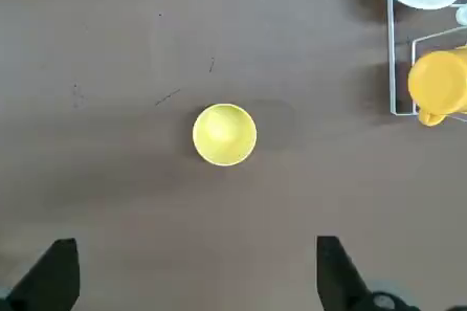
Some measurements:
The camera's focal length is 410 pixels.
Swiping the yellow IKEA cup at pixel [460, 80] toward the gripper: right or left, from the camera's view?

Left

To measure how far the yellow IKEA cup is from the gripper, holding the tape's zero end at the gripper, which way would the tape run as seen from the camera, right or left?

Right

